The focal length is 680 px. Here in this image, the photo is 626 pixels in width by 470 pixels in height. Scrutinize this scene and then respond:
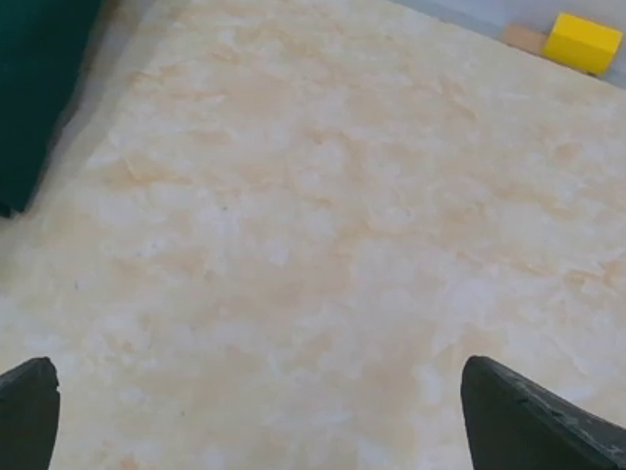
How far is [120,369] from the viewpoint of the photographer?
1.326 ft

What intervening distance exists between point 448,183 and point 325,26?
176mm

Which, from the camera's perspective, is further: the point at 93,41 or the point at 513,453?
the point at 93,41

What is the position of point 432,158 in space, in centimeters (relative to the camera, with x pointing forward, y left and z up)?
(49.9, -8.5, 5.4)

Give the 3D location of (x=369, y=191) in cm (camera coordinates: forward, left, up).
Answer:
(48.2, -3.9, 3.0)

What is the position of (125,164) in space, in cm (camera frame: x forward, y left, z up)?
(48.4, 13.4, 5.0)

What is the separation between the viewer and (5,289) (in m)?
0.427

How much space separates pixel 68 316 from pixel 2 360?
0.155 feet

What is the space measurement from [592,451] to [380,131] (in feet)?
1.412

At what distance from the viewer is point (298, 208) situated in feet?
1.545

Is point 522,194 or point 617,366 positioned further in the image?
point 522,194

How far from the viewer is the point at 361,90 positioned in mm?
530

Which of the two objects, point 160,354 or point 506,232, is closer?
point 160,354

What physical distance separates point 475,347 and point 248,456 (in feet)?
0.507

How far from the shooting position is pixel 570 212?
0.481 metres

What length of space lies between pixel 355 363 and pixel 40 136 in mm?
259

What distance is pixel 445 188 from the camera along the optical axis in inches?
19.15

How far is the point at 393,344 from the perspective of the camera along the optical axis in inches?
16.62

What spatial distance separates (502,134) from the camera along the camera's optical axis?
0.514 meters

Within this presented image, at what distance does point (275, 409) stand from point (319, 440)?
3.2 centimetres

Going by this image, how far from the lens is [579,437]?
97 millimetres

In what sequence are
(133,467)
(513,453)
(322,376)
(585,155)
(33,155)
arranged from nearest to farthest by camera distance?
(513,453)
(133,467)
(322,376)
(33,155)
(585,155)

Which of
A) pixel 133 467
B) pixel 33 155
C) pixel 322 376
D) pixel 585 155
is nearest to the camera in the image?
pixel 133 467
